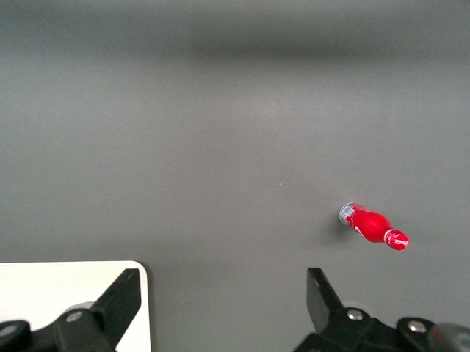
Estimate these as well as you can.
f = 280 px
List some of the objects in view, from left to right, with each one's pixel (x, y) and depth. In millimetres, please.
white board: [37, 293], 592 mm
red bottle: [374, 226], 467 mm

